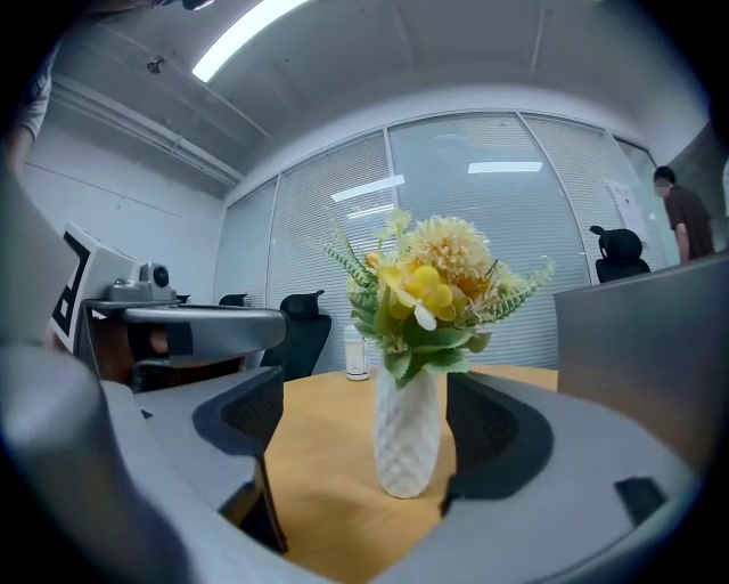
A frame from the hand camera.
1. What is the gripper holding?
Nothing clearly; a white vase stands between its jaws.
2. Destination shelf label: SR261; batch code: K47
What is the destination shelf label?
The destination shelf label is SR261.
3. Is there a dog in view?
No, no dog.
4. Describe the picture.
A wide-angle gripper view shows a white textured vase of yellow flowers on a wooden table in an office with glass partitions, blinds and black chairs.
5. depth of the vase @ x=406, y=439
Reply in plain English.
13 cm.
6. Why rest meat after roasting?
Resting lets the juices settle back through the meat, so less runs out when it is cut.
